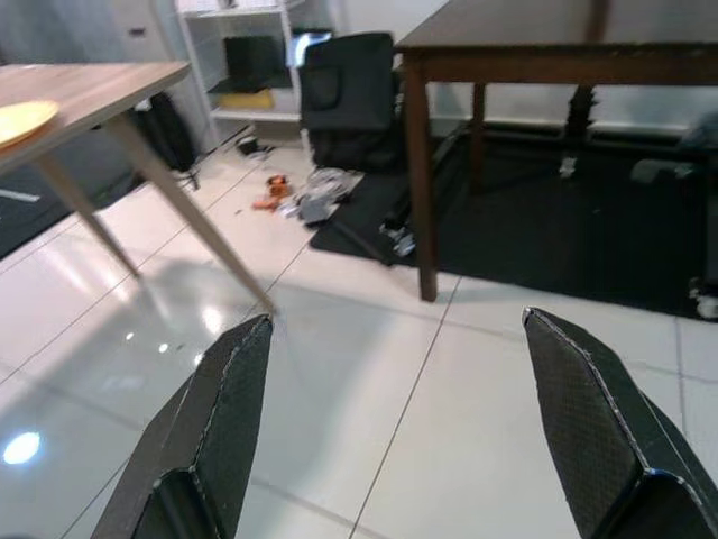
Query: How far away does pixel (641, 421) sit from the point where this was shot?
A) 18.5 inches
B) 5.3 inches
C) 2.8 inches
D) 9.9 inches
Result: C) 2.8 inches
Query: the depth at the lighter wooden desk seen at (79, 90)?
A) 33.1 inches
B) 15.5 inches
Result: A) 33.1 inches
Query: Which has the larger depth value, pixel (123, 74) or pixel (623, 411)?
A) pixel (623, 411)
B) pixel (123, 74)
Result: B) pixel (123, 74)
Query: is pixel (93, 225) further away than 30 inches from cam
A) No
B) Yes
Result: B) Yes
